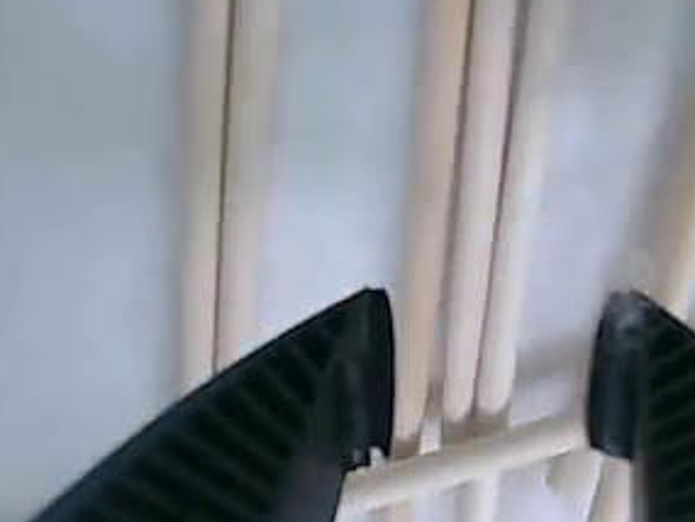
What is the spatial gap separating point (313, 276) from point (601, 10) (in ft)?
0.186

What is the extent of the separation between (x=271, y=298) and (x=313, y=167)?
2.2 centimetres

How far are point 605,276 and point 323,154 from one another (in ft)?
0.152

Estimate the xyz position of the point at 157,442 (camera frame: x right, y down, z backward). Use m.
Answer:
(-0.018, 0.017, -0.108)

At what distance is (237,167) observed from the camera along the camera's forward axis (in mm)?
159

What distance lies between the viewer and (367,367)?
0.129m

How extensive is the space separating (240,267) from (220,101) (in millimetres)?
25

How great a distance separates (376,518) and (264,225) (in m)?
0.053

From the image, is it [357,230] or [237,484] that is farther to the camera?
[357,230]

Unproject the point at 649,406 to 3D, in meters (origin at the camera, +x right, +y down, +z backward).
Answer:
(0.030, 0.014, -0.109)

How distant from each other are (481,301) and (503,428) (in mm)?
22

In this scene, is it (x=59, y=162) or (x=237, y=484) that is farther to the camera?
(x=59, y=162)

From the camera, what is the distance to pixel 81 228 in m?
0.163

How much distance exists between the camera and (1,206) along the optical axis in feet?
0.532

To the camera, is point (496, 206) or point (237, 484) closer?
point (237, 484)

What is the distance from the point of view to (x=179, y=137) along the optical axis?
0.157m

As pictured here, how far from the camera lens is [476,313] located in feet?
0.549

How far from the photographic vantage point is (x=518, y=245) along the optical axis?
0.163 metres

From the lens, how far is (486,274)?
165 millimetres

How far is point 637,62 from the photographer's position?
0.498 ft

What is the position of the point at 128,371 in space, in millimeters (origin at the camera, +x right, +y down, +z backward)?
(-33, 17, -172)
